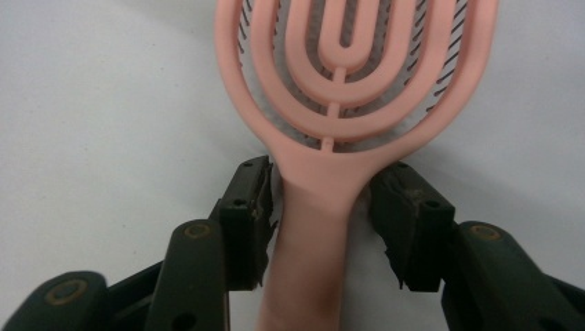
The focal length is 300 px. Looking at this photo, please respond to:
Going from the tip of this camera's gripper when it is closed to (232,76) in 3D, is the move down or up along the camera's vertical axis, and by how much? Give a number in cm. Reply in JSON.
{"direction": "up", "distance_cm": 2.9}

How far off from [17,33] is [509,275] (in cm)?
17.4

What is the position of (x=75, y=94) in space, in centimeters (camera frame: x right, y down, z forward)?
(-8.3, -2.7, 11.4)

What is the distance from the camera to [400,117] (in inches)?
2.91

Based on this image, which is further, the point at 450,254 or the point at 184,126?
the point at 184,126

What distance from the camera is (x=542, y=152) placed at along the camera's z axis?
110 mm

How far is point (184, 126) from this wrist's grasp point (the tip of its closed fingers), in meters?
0.05

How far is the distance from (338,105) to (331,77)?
0.034 feet

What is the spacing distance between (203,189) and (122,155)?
34mm

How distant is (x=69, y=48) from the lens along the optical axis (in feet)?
0.38

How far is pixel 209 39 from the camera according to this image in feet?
0.38

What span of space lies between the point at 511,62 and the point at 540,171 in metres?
0.04

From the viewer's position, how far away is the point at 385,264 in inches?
4.29

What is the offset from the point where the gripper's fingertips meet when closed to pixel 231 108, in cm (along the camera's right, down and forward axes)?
(-3.2, -2.8, 0.1)

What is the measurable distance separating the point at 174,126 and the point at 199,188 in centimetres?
2.5

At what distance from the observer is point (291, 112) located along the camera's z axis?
75 millimetres

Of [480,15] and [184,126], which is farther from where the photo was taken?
[184,126]

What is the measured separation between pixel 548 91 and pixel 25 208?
0.20m

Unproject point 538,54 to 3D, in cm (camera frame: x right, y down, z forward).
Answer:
(9.2, -4.2, 11.2)

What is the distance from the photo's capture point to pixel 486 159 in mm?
110

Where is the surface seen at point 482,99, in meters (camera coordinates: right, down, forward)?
(0.071, -0.024, 0.111)

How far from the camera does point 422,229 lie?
6.8 centimetres

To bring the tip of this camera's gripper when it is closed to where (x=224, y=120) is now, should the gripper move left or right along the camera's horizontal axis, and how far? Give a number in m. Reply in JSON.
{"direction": "left", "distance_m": 0.034}

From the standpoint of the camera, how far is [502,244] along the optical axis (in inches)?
2.39
